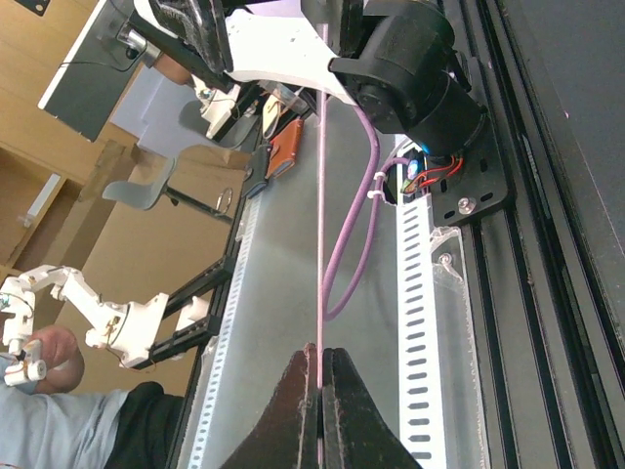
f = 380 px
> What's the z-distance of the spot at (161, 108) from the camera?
133.7 in
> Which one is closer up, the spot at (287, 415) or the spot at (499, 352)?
the spot at (287, 415)
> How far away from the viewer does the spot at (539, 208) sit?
11.3 in
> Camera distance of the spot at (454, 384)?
10.8 in
